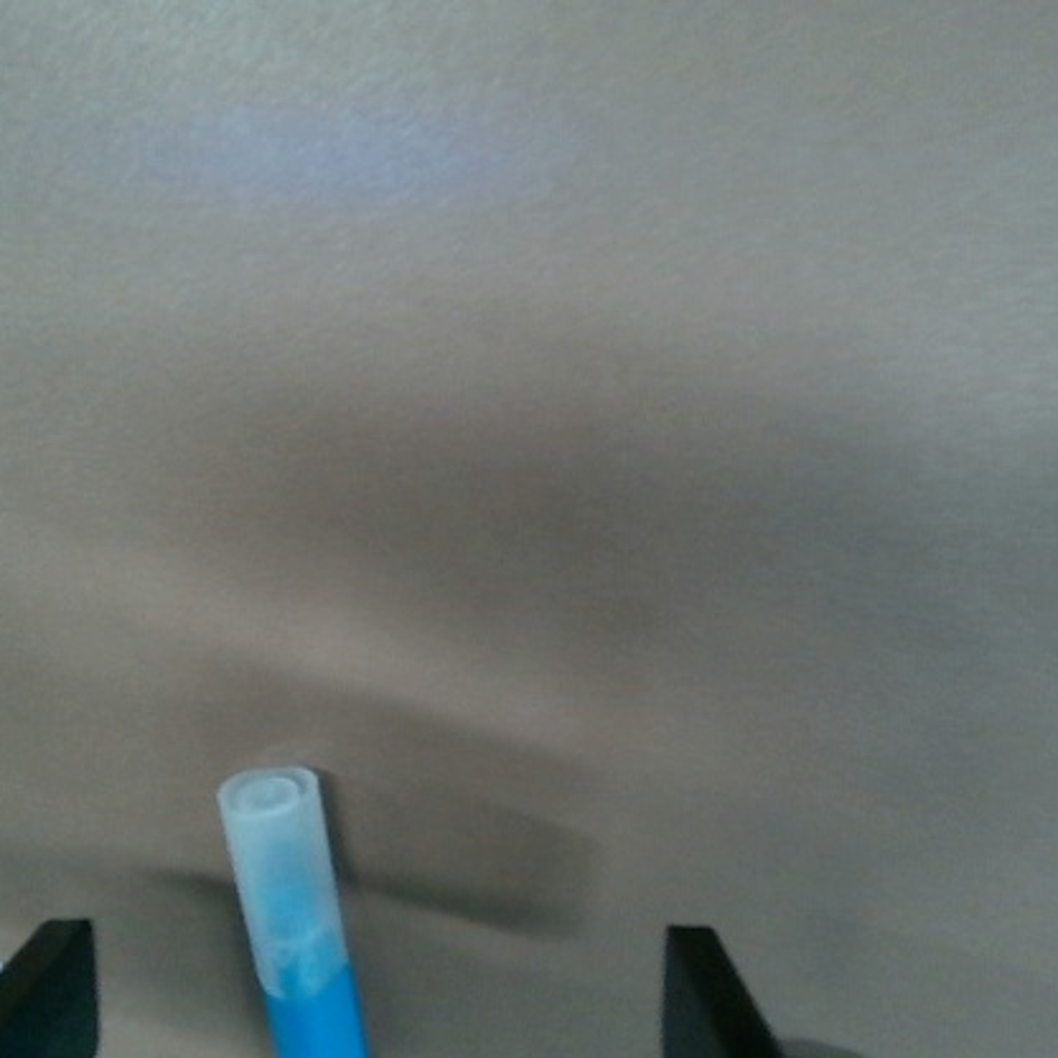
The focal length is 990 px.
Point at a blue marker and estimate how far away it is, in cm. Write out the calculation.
Position in the image: (319, 1051)
Edges: (264, 995), (354, 979)
Span in pixels = sqrt((354 - 264)^2 + (995 - 979)^2) = 91 px
True span ≈ 1.5 cm
Depth = focal length * true span / span in pixels = 990 * 1.5 / 91 = 16.3 cm
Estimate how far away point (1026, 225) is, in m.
0.127
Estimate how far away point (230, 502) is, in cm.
14.0
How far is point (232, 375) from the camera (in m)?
0.134
